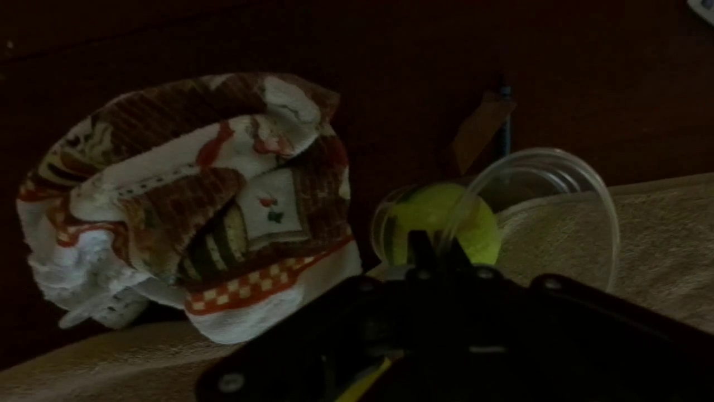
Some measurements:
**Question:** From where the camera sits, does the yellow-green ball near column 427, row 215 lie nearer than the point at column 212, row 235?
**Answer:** Yes.

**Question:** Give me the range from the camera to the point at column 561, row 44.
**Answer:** Around 30.7 cm.

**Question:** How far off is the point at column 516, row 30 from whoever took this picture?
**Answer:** Around 30.6 cm.

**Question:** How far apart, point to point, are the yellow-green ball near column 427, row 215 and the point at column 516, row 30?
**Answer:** Around 20.8 cm.

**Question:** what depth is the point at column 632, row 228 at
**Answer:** Around 33.0 cm.

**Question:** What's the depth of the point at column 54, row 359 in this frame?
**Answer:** Around 33.5 cm.

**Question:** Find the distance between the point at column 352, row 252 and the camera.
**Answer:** Around 31.5 cm.

